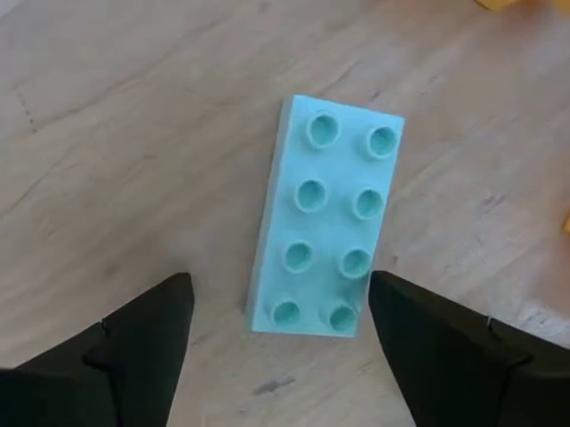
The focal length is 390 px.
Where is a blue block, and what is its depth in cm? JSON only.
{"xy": [337, 140], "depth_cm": 9.8}
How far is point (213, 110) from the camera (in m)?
0.096
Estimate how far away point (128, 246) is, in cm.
9.9
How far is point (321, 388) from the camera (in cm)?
11.7
